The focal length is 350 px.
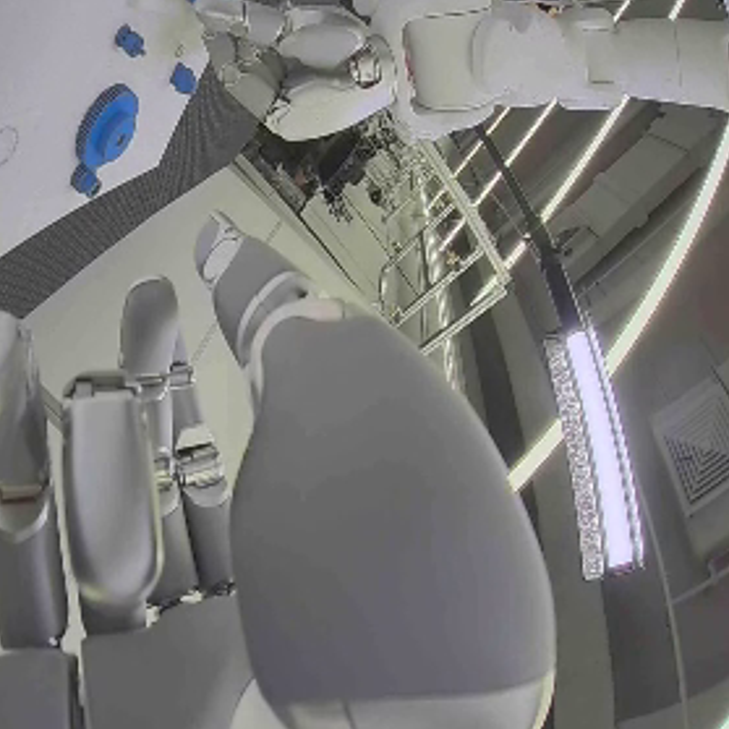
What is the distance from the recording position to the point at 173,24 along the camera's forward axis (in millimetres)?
204

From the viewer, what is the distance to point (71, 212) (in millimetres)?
243

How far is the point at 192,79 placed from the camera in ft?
0.863

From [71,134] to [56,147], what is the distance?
0.62 inches

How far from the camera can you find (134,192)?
356 millimetres

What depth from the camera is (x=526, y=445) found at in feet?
7.878

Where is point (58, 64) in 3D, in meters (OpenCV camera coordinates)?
(-0.163, -0.148, 0.123)

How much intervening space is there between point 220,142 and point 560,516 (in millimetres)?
2580

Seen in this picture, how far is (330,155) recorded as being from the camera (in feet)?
5.999

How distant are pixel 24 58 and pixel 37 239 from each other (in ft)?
0.544

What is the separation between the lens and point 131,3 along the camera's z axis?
0.147 m

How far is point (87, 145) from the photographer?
185mm

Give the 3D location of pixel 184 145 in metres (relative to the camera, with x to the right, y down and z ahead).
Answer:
(-0.233, -0.250, 0.407)

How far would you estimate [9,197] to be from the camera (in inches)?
5.62

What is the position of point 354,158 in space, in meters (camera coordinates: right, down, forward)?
(-0.020, -0.900, 1.837)
